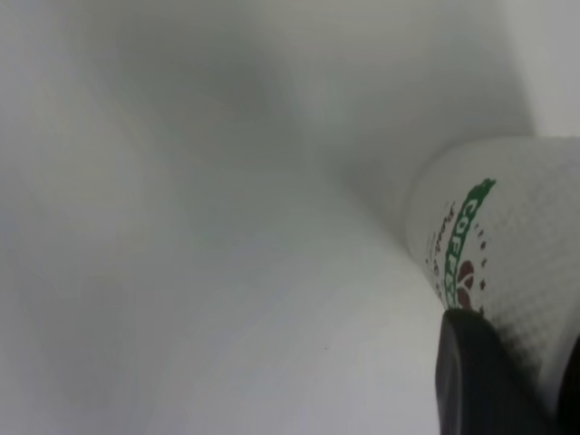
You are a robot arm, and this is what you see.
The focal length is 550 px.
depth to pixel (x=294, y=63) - 207 mm
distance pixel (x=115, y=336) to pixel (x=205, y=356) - 37 mm
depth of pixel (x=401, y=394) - 246 mm
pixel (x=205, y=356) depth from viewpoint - 231 mm
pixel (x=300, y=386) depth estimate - 239 mm
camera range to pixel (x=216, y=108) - 208 mm
